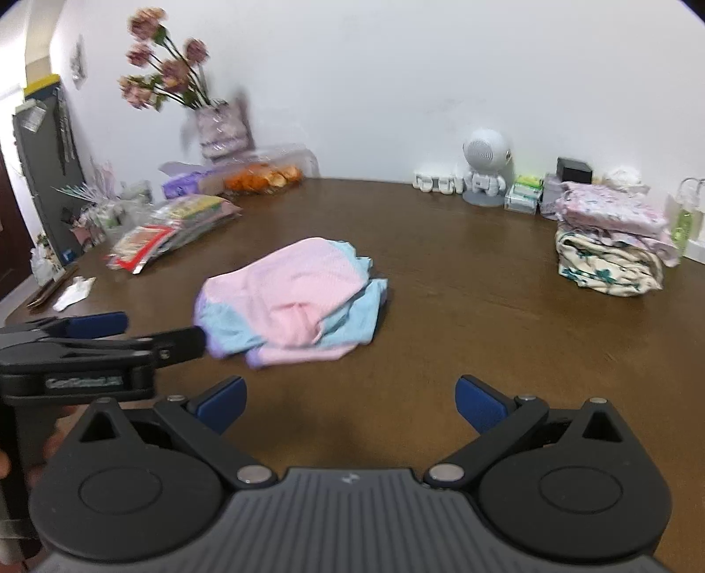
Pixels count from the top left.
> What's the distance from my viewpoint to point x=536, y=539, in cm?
3.4 cm
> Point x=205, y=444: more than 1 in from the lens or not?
Yes
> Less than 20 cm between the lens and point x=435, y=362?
No
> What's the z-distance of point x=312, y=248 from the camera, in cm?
36.3 cm
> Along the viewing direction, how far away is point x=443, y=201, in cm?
55.1 cm
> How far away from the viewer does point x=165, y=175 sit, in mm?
724 mm
